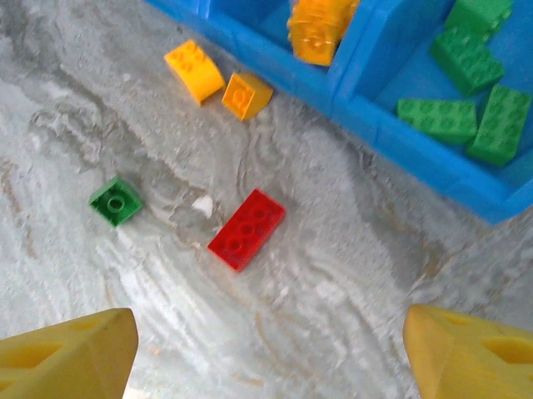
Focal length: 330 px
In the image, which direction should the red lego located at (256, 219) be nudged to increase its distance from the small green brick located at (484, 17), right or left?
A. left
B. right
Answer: A
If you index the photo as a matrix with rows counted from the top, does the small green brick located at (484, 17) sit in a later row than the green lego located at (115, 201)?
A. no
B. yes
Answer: A
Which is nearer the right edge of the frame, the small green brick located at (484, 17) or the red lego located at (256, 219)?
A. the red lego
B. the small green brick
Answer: B
